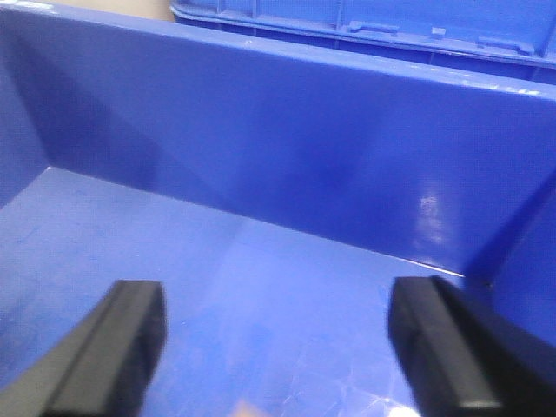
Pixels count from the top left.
Between the spot at pixel (319, 254) and the spot at pixel (422, 175), which is nearer the lens?
1. the spot at pixel (319, 254)
2. the spot at pixel (422, 175)
2.
Tell me the distance from the viewpoint to the bin floor @ (261, 286).
1. 67.4 centimeters
2. 36.1 centimeters
3. 19.3 centimeters
2.
Tell me the distance from the viewpoint to the spot at pixel (457, 14).
1. 6.9 centimeters
2. 30.7 centimeters
3. 18.7 centimeters
4. 11.4 centimeters
2.
